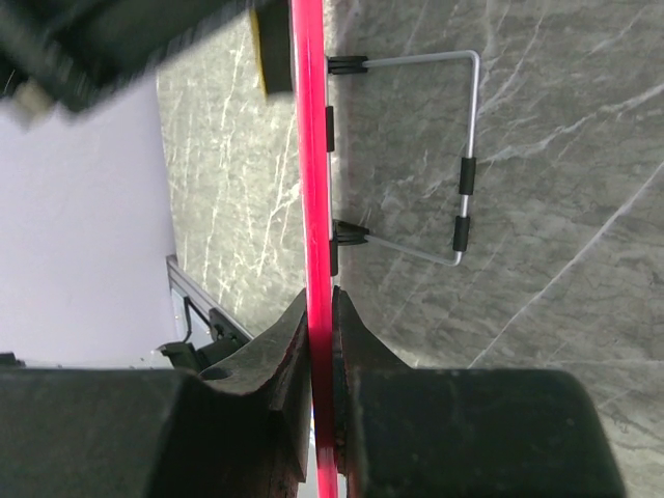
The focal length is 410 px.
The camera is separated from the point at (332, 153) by 39.5 cm.
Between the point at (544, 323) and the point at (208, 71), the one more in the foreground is the point at (544, 323).
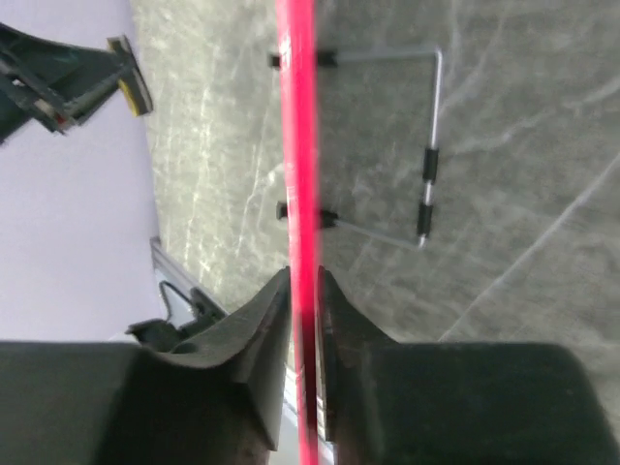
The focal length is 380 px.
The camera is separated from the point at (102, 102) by 36.1 cm.
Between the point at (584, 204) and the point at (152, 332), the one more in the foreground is the point at (584, 204).
